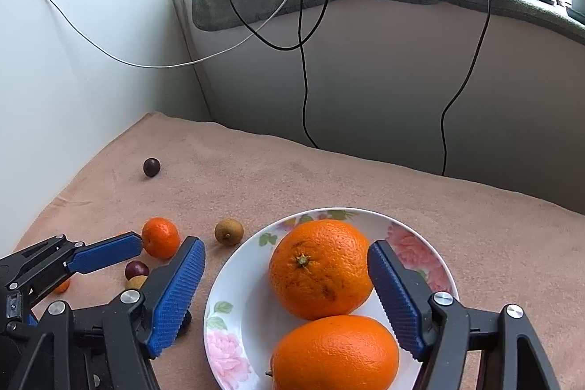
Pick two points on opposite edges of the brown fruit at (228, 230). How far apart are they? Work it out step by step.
Actual size: about 2.6 cm
Edge pixels: (222, 244), (235, 219)
Size in the image = sqrt((235 - 222)^2 + (244 - 219)^2) = 28 px
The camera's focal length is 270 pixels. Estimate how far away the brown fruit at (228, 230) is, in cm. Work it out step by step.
Distance = focal length * actual size / size in the image = 270 * 2.6 / 28 = 25.1 cm
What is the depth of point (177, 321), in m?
0.076
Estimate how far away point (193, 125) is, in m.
0.410
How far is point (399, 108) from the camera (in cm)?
37.5
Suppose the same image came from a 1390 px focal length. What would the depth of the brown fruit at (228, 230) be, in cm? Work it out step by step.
Distance = focal length * actual size / size in the image = 1390 * 2.6 / 28 = 129.1 cm
